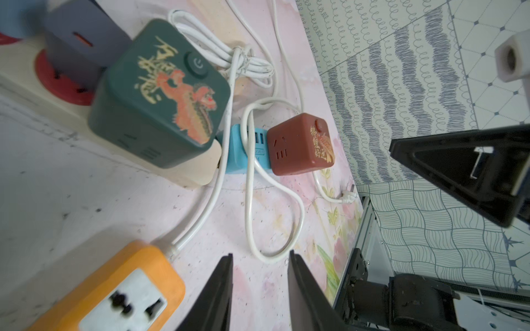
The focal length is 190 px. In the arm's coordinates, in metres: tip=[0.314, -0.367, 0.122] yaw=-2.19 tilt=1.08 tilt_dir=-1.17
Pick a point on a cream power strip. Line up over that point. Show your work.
Cream power strip: at (72, 116)
Spot straight below the gripper: (177, 255)
Gap right in the picture ≈ -0.090 m
Gap up in the picture ≈ 0.080 m
Picture right, in the arm's axes = (cos(yaw), sin(yaw)) = (cos(-2.19), sin(-2.19)) = (-0.580, -0.814)
Picture up, in the arm's axes = (-sin(yaw), cos(yaw)) = (0.814, -0.580)
Move = gap right · picture right + gap up · picture up = -0.090 · (-0.580, -0.814) + 0.080 · (0.814, -0.580) = (0.117, 0.027) m
Goal = tip + move = (0.314, -0.367) + (0.117, 0.027) = (0.431, -0.340) m
Distance to move = √(0.117² + 0.027²) = 0.120 m
Lined up to begin with (within 0.02 m)? 0.120 ≥ 0.02, so no
